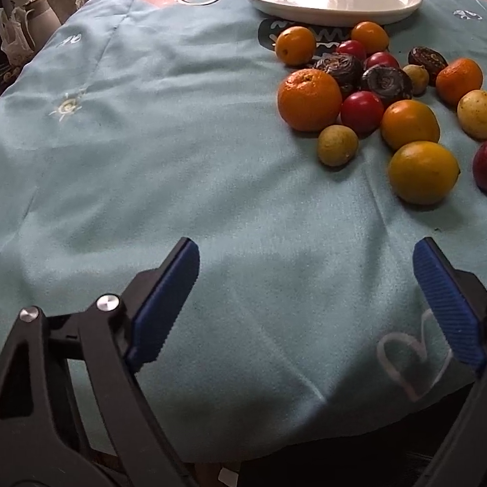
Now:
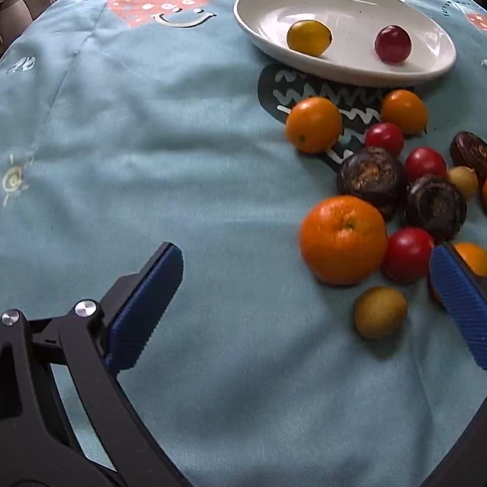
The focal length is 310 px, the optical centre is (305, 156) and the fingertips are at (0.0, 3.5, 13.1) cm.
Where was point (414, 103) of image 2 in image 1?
[377, 30]
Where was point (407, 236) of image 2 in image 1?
[357, 94]
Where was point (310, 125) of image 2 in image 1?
[291, 43]
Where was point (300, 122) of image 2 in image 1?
[283, 41]
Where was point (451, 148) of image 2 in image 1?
[409, 57]
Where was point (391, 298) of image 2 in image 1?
[343, 128]
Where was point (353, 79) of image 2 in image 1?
[331, 20]
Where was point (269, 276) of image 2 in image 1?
[256, 131]
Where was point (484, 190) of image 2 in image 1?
[436, 82]
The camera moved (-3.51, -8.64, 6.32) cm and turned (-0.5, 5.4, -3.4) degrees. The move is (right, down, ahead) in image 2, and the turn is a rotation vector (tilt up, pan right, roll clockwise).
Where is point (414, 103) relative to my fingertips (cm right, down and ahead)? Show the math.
Same point in image 1: (377, 30)
Lens distortion: too large to triangulate
Depth by eye ≈ 23.0 cm
Right of the camera ≈ 8.6 cm
Down from the camera ≈ -4.1 cm
From the fingertips = (right, down, depth) - fingertips = (8.6, -4.1, 23.0) - (0.0, 3.5, 13.1) = (8.6, -7.6, 9.9) cm
Would the fingertips close on that exact spot? no
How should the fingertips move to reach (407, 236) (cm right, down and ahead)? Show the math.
Same point in image 1: (357, 94)
Lens distortion: small
Without the rotation = (357, 94) rotated by (0.5, -5.4, 3.4) degrees = (331, 94)
Shift in y = 94 - 236 = -142 px
Pixels from centre = 94 - 156 = -62 px
Depth = (focal length * move down - pixels from centre * move ahead) / shift = (310 * (-8.64) - (-62) * 6.32) / (-142) = (-2678.4 - (-391.84)) / (-142) = -2286.56 / (-142) = 16.1 cm
Right of the camera ≈ 5.6 cm
Down from the camera ≈ 4.4 cm
From the fingertips = (right, down, depth) - fingertips = (5.6, 4.4, 16.1) - (0.0, 3.5, 13.1) = (5.6, 0.9, 3.0) cm
Would the fingertips close on that exact spot? no
